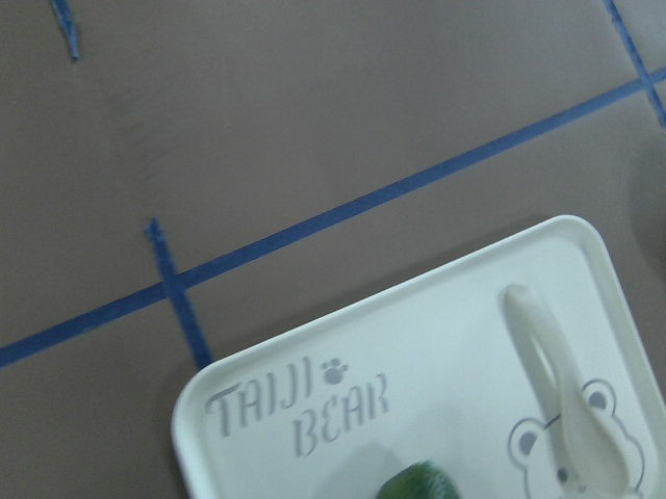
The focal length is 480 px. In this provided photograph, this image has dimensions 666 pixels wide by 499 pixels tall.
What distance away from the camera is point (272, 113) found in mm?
311

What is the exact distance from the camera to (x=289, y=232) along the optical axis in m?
0.30

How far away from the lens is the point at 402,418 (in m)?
0.30

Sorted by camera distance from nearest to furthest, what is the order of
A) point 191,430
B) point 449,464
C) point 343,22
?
point 191,430 → point 449,464 → point 343,22

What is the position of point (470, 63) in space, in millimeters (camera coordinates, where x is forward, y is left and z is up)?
(356, -101, 139)

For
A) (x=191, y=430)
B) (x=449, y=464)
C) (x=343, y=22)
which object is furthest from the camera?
(x=343, y=22)

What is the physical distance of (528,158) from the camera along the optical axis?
357 mm

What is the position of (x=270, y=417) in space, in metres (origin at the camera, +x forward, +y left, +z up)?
(0.283, 0.037, -0.097)

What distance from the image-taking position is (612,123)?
383 mm

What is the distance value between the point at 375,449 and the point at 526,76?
0.953ft

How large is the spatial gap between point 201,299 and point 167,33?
0.17 m

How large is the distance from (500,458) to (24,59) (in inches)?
14.99

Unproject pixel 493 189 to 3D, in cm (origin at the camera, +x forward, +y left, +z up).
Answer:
(34.6, -11.5, 4.5)

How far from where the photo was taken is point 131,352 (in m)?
0.27

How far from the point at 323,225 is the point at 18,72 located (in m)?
0.20

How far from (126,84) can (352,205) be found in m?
0.16

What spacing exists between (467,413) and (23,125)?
1.050ft

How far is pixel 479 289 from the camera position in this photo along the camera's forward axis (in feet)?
1.09

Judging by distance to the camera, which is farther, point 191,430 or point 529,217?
point 529,217

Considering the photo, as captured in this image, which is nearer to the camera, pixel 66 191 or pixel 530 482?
pixel 66 191

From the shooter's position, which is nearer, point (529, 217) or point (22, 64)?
point (22, 64)

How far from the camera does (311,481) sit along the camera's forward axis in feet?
0.94

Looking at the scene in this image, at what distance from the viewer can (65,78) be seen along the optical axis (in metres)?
0.28
